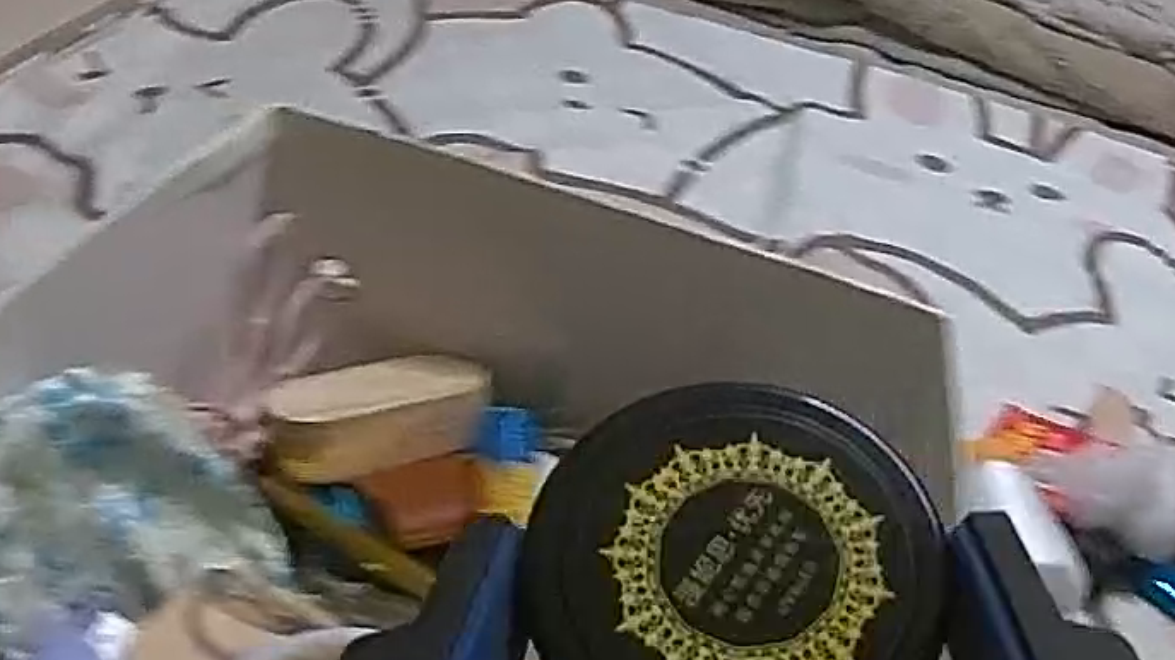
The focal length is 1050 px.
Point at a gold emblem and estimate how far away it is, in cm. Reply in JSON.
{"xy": [826, 640], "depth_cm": 10.6}
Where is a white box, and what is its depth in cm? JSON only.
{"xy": [580, 300], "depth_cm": 37.9}
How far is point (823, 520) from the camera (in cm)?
11.5
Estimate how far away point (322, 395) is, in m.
0.35
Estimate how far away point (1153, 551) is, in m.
0.42
